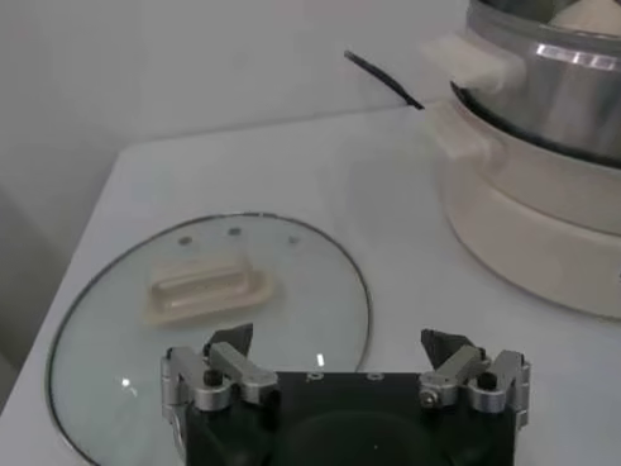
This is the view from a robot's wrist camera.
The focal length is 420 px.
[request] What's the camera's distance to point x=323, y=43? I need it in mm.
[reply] About 588 mm from the camera.
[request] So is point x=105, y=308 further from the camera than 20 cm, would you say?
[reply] yep
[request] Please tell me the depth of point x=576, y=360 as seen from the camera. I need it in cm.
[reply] 32 cm from the camera.
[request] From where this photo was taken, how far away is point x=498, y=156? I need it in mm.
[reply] About 319 mm from the camera.
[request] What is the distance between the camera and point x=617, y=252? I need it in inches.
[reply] The camera is 12 in from point x=617, y=252.
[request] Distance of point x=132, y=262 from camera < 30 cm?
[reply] nope
